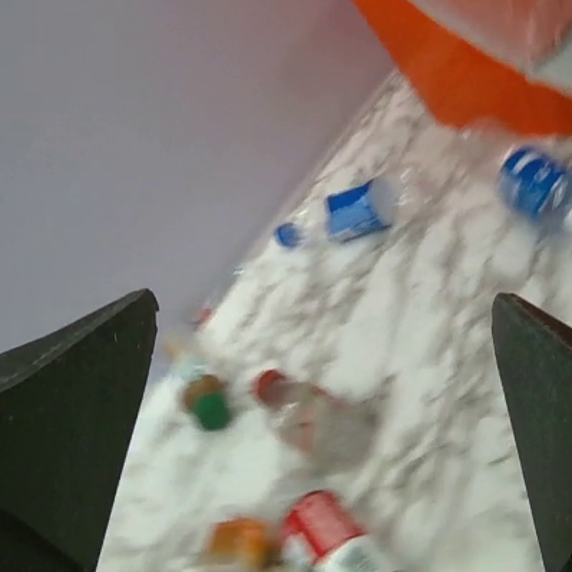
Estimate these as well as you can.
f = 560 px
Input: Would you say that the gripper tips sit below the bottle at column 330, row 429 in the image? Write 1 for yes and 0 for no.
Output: 0
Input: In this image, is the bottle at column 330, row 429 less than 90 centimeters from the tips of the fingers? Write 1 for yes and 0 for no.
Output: 1
